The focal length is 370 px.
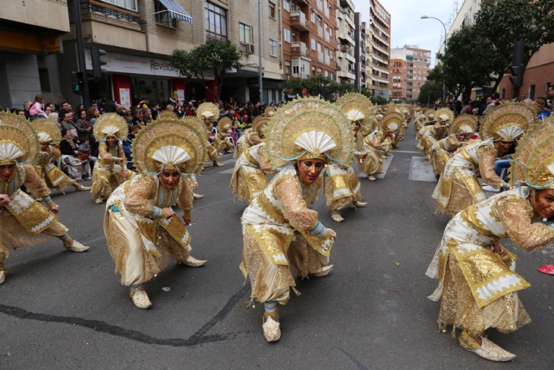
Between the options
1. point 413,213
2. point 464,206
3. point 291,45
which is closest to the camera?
point 464,206

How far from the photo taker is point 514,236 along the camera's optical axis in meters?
2.32

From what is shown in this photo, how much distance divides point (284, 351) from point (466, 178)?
11.3 ft

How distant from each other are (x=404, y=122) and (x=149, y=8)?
1238 centimetres

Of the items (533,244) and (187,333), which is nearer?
(533,244)

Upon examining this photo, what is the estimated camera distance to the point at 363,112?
663cm

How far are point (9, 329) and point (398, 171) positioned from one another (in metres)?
9.12

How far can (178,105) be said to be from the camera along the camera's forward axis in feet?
49.4

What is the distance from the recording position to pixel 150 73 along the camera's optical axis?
18.2m

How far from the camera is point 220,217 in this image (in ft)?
20.3

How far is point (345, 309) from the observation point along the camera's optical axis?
3.31 m

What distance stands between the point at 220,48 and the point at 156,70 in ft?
12.5

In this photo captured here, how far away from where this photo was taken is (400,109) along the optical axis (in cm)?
1775

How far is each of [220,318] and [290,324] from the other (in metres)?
0.60

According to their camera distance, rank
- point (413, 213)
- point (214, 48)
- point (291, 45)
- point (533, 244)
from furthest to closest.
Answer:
point (291, 45) > point (214, 48) > point (413, 213) > point (533, 244)

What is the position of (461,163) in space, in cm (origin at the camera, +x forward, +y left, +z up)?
(498, -244, 28)

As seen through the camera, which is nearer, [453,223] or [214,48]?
[453,223]

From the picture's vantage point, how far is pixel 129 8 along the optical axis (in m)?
16.5

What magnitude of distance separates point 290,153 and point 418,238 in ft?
9.88

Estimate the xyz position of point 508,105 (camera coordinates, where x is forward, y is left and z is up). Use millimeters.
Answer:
(4262, -2635, 906)

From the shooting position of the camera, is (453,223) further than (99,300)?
No

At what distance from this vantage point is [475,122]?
687 cm

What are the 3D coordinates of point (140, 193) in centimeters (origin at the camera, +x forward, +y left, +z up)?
(317, 115, -7)
